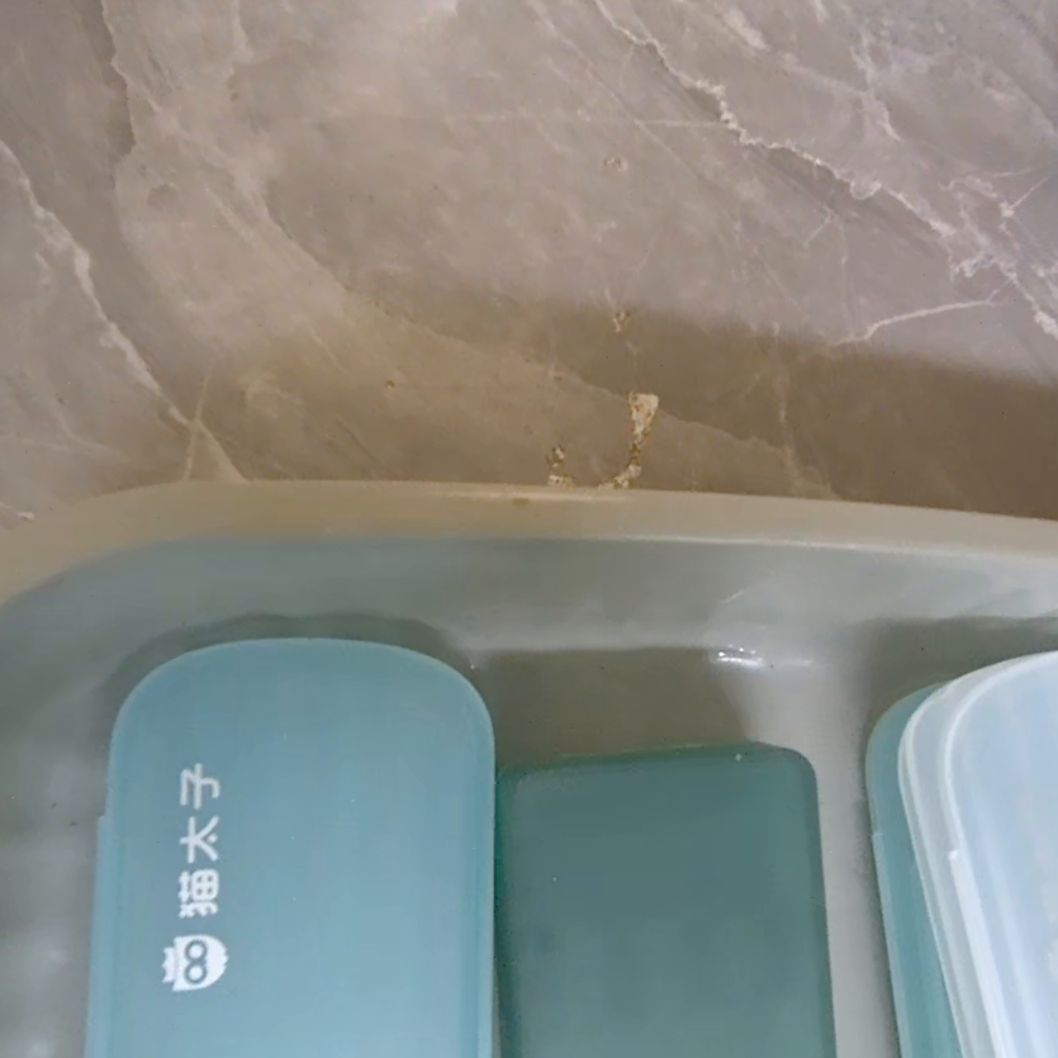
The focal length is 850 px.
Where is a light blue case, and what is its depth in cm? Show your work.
Location: (295, 976)
Edge pixels: (87, 1033), (489, 1029)
Size in the image = sqrt((489 - 87)^2 + (1033 - 1029)^2) = 402 px
True size ≈ 7.4 cm
Distance = focal length * true size / size in the image = 850 * 7.4 / 402 = 15.6 cm
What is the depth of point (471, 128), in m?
0.21
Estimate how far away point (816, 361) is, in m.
0.23
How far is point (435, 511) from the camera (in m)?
0.14
